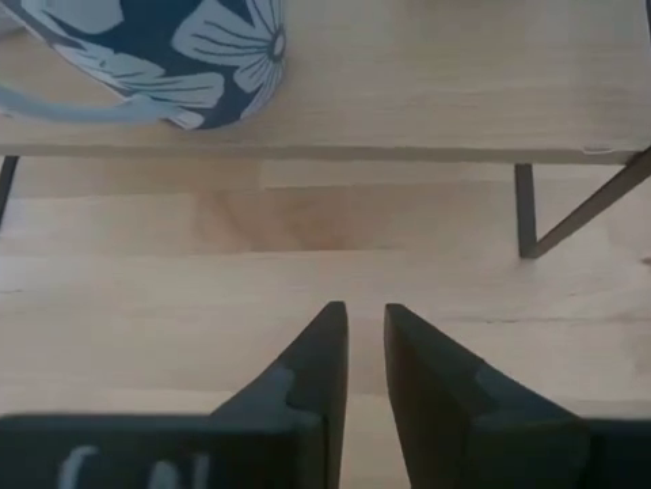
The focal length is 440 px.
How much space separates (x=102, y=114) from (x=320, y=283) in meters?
0.190

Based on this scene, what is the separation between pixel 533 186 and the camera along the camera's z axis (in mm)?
294

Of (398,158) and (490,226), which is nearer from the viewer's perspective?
(398,158)

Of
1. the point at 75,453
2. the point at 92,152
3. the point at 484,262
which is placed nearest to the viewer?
the point at 75,453

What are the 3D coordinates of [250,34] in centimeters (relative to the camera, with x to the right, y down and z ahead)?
(-2.3, -6.4, 13.4)

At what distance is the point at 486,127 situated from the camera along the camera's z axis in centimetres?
15.5

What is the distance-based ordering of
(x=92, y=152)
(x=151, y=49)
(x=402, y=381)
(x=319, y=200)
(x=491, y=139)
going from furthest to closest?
(x=319, y=200)
(x=92, y=152)
(x=491, y=139)
(x=151, y=49)
(x=402, y=381)

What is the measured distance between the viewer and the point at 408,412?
0.273 feet

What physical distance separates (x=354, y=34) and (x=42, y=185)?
29.8cm

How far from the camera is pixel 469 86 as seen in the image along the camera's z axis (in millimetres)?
160

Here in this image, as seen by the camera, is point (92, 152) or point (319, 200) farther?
point (319, 200)

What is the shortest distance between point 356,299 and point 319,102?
0.508 ft

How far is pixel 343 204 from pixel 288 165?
0.171 ft

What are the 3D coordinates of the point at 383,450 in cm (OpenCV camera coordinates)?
(3.5, 12.4, 26.5)

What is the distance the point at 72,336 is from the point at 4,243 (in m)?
0.099

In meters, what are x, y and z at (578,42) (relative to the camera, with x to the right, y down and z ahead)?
(0.093, -0.074, 0.159)

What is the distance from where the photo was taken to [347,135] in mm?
162

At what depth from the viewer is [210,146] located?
6.66 inches

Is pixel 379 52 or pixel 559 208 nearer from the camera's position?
pixel 379 52

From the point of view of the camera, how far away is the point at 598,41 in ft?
0.518

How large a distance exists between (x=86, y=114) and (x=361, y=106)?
9.1cm

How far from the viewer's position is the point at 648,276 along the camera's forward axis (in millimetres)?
269

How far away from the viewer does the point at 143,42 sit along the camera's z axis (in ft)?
0.374
